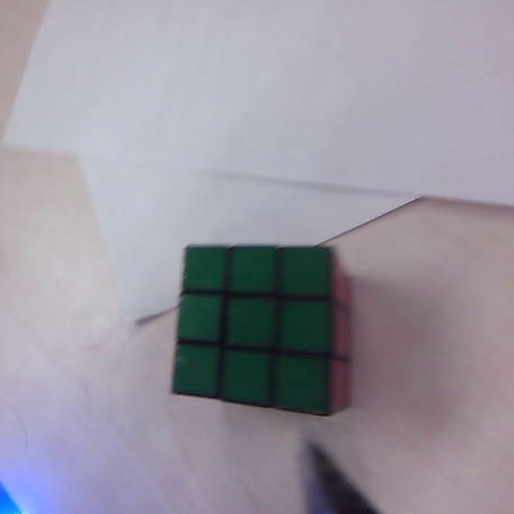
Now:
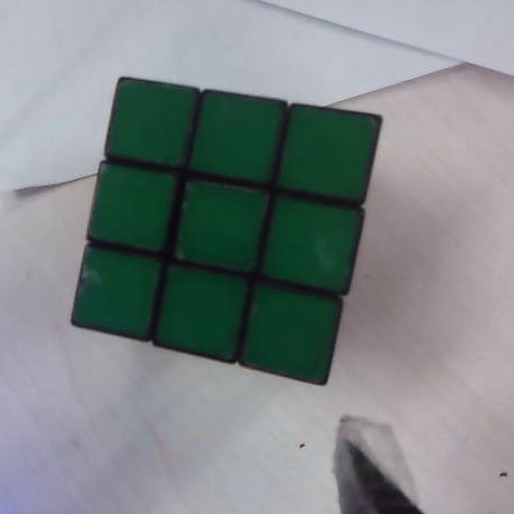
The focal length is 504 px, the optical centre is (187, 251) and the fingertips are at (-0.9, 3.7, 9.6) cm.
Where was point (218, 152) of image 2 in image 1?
[243, 280]
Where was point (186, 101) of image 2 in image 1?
[222, 254]
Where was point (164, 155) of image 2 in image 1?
[213, 285]
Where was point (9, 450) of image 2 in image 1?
[144, 512]
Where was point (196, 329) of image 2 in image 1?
[245, 387]
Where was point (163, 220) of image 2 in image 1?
[218, 321]
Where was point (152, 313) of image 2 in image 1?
[218, 379]
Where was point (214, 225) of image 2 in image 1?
[248, 320]
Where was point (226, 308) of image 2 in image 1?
[262, 371]
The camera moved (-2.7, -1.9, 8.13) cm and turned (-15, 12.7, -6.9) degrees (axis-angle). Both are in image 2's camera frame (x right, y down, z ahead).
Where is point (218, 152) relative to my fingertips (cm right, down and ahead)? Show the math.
In image 1: (243, 280)
Lens distortion: small
Corrected for the turn = (243, 280) rotated by (15, -12.7, 6.9) degrees = (135, 146)
Disparity in x = 135 - 218 = -83 px
Pixels from centre = 135 - 187 = -52 px
Depth = (focal length · move right - pixels from centre · move ahead) / disparity = (504 · (-2.7) - (-52) · 8.13) / (-83) = (-1360.8 - (-422.76)) / (-83) = -938.04 / (-83) = 11.3 cm
Right of the camera = (x - centre x) · depth / focal length = (218 - 187) · 11.3 / 504 = 0.7 cm
Down from the camera = (y - centre y) · depth / focal length = (152 - 251) · 11.3 / 504 = -2.2 cm
Offset = (right, down, depth) - fingertips = (0.7, -2.2, 11.3) - (-0.9, 3.7, 9.6) = (1.6, -5.9, 1.7) cm
If I closed now, would that point be between the fingertips? no
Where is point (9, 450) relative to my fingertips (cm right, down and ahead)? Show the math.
In image 1: (144, 512)
Lens distortion: small
Corrected for the turn = (144, 512) rotated by (15, -12.7, 6.9) degrees = (14, 357)
Disparity in y = 357 - 450 = -93 px
Pixels from centre = 357 - 251 = 106 px
Depth = (focal length · move down - pixels from centre · move ahead) / disparity = (504 · (-1.9) - 106 · 8.13) / (-93) = (-957.6 - 861.78) / (-93) = -1819.38 / (-93) = 19.6 cm
Right of the camera = (x - centre x) · depth / focal length = (9 - 187) · 19.6 / 504 = -6.9 cm
Down from the camera = (y - centre y) · depth / focal length = (450 - 251) · 19.6 / 504 = 7.7 cm
Offset = (right, down, depth) - fingertips = (-6.9, 7.7, 19.6) - (-0.9, 3.7, 9.6) = (-6.0, 4.0, 10.0) cm
If I closed now, would that point be between the fingertips? no
